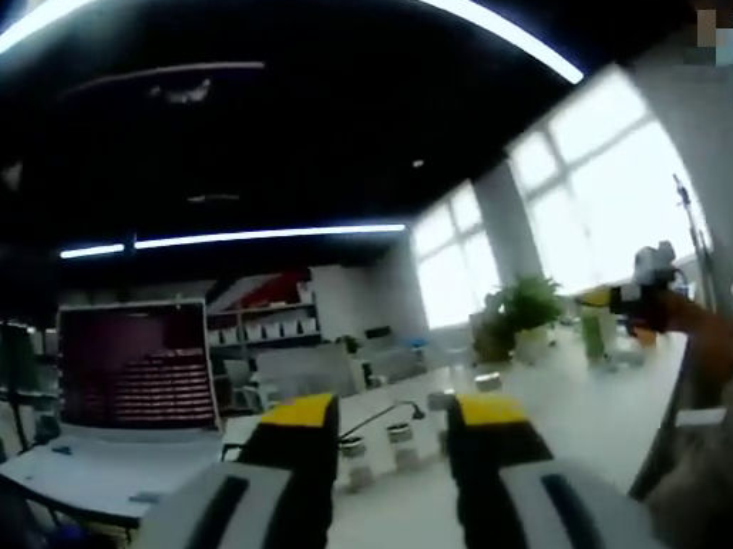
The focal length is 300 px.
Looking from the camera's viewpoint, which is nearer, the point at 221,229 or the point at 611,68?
the point at 611,68

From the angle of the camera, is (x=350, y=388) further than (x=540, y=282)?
Yes

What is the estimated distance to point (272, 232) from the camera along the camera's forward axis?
3839 mm

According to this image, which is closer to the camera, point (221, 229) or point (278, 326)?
point (221, 229)

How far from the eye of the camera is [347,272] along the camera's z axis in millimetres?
5984

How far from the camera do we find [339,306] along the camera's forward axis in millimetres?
5629

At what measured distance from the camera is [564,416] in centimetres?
43.9

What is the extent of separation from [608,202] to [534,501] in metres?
2.78

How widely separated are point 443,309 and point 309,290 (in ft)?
8.43

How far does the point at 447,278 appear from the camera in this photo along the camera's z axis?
420.8 cm

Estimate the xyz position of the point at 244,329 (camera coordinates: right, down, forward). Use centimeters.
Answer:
(-219.9, 97.9, 493.0)

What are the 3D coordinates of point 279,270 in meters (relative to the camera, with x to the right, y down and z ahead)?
(-1.686, -0.062, 5.585)

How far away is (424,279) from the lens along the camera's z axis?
4811 millimetres

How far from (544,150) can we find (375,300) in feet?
13.93

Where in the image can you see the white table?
[387, 539]

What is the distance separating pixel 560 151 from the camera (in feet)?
7.30

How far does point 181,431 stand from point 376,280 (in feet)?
18.98

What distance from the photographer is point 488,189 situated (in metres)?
3.26
